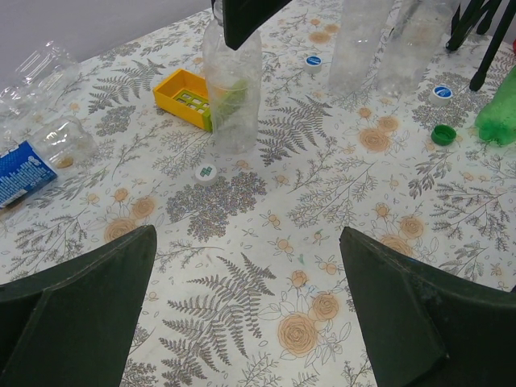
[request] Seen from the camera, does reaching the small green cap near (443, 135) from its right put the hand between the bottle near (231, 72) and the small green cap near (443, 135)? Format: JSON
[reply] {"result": "no"}
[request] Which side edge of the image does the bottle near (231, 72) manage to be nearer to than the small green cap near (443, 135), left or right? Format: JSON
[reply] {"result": "left"}
